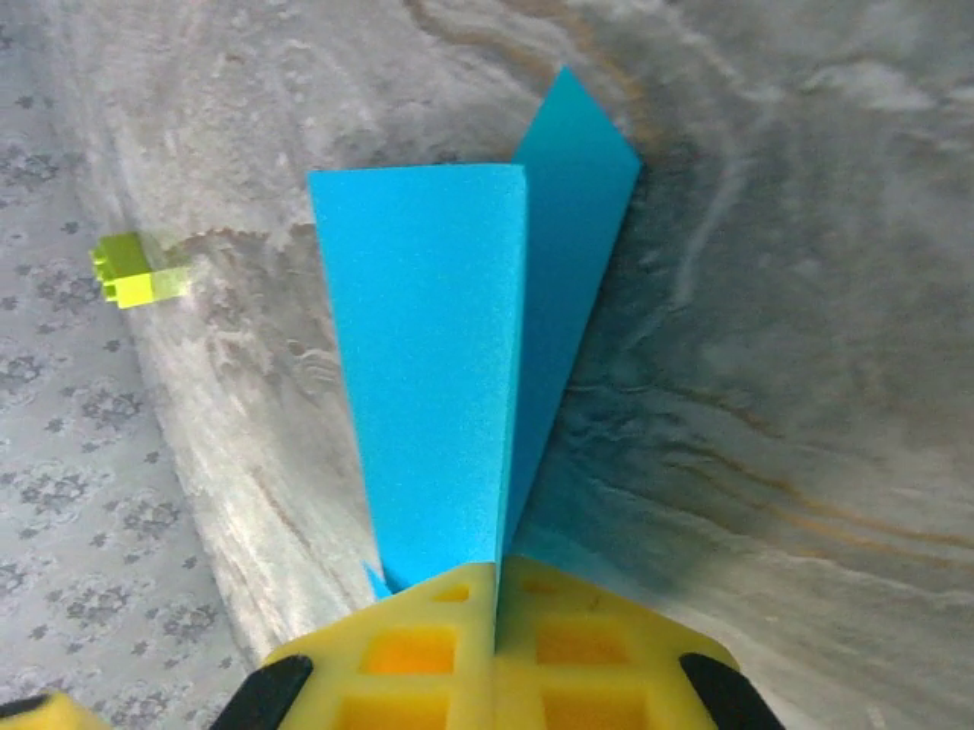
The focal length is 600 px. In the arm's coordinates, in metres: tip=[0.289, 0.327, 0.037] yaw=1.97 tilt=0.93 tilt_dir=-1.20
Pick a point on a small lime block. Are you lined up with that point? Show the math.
Small lime block: pixel (130, 272)
Going straight down, the gripper lands at: (583, 539)
Error right in the image ≈ -0.341 m
Error up in the image ≈ -0.016 m (measured in the arm's xy plane; from this camera angle, the point appears above the landing spot)
Image right, in the arm's axes = (cos(yaw), sin(yaw)) = (cos(1.97), sin(1.97)) = (-0.389, 0.921)
Image up, in the arm's axes = (-sin(yaw), cos(yaw)) = (-0.921, -0.389)
Move = error right · image right + error up · image up = -0.341 · (-0.389, 0.921) + (-0.016) · (-0.921, -0.389) = (0.147, -0.308) m
Goal = tip + move = (0.289, 0.327) + (0.147, -0.308) = (0.436, 0.019) m
Length of the move = √(0.147² + (-0.308)²) = 0.341 m
Lined up (within 0.02 m)? 0.341 ≥ 0.02, so no
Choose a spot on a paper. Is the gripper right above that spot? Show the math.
Paper: pixel (443, 350)
Going straight down, the gripper lands at: (583, 539)
Error right in the image ≈ -0.029 m
Error up in the image ≈ 0.029 m
Image right, in the arm's axes = (cos(yaw), sin(yaw)) = (cos(1.97), sin(1.97)) = (-0.389, 0.921)
Image up, in the arm's axes = (-sin(yaw), cos(yaw)) = (-0.921, -0.389)
Move = error right · image right + error up · image up = -0.029 · (-0.389, 0.921) + 0.029 · (-0.921, -0.389) = (-0.015, -0.038) m
Goal = tip + move = (0.289, 0.327) + (-0.015, -0.038) = (0.274, 0.289) m
Length of the move = √((-0.015)² + (-0.038)²) = 0.041 m
Lined up (within 0.02 m)? 0.041 ≥ 0.02, so no
